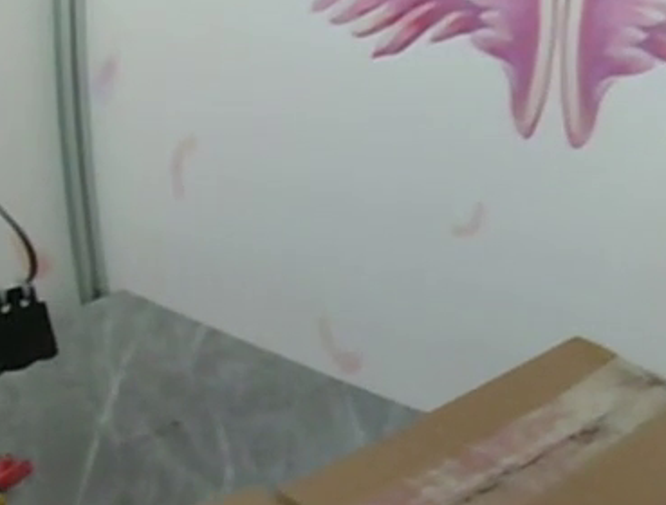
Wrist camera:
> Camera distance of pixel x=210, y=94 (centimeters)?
75.8 centimeters
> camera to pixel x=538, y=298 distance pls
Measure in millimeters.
580 millimeters
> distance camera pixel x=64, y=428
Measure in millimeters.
662 millimeters
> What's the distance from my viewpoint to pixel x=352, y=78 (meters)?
0.640 meters
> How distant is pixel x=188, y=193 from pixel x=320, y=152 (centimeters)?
20.0 centimeters
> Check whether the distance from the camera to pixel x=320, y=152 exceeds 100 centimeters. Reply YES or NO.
NO
